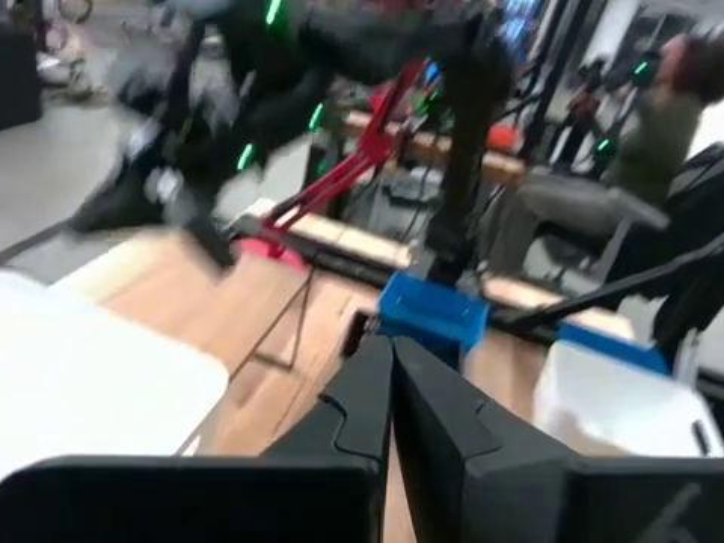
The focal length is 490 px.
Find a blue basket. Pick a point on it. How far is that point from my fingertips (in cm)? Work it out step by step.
Where the fingertips would meet: pixel (398, 360), depth ≈ 11.0 cm
Blue basket: pixel (429, 314), depth ≈ 74.2 cm
Ahead = object depth − fingertip depth = 74.2 − 11.0 = 63.2 cm
Right of the fingertips ≈ 10.5 cm
Down from the fingertips ≈ 4.0 cm
Straight-line distance = √(ahead² + right² + down²) = √(63.2² + 10.5² + 4.0²) = 64.2 cm
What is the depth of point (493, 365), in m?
0.747
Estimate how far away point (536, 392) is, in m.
0.694
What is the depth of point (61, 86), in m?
3.737
